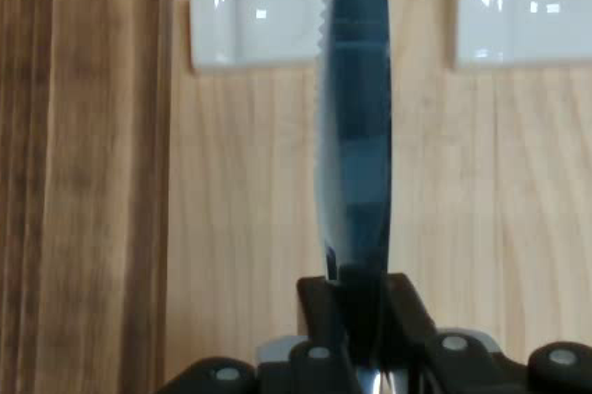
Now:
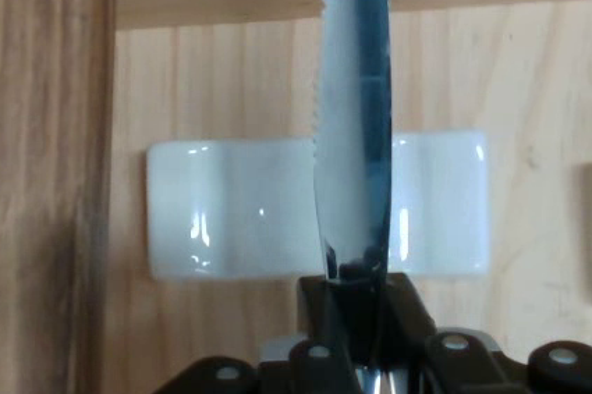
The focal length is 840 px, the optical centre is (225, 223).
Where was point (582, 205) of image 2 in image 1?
[444, 15]
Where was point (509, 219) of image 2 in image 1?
[402, 25]
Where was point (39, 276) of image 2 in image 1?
[143, 6]
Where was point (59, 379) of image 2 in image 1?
[154, 52]
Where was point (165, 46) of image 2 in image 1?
out of view
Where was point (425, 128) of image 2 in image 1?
out of view
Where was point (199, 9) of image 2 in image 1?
out of view
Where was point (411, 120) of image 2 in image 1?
out of view
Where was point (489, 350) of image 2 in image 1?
on the gripper
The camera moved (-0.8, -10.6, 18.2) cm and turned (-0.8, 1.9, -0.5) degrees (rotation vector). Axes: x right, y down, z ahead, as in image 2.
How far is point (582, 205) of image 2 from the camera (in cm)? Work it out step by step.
In image 1: (444, 15)
Lens distortion: small
Corrected for the turn = (444, 15) rotated by (0.8, -1.9, 0.5) degrees = (417, 6)
Disparity in y = 6 - 205 = -199 px
Pixels from centre = 6 - 223 = -217 px
Depth = (focal length × move down - pixels from centre × move ahead) / disparity = (840 × (-10.6) - (-217) × 18.2) / (-199) = (-8904 - (-3949.4)) / (-199) = -4954.6 / (-199) = 24.9 cm
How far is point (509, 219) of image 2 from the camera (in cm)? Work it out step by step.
In image 1: (402, 25)
Lens distortion: small
Corrected for the turn = (402, 25) rotated by (0.8, -1.9, 0.5) degrees = (375, 15)
Disparity in y = 15 - 219 = -204 px
Pixels from centre = 15 - 223 = -208 px
Depth = (focal length × move down - pixels from centre × move ahead) / disparity = (840 × (-10.6) - (-208) × 18.2) / (-204) = (-8904 - (-3785.6)) / (-204) = -5118.4 / (-204) = 25.1 cm
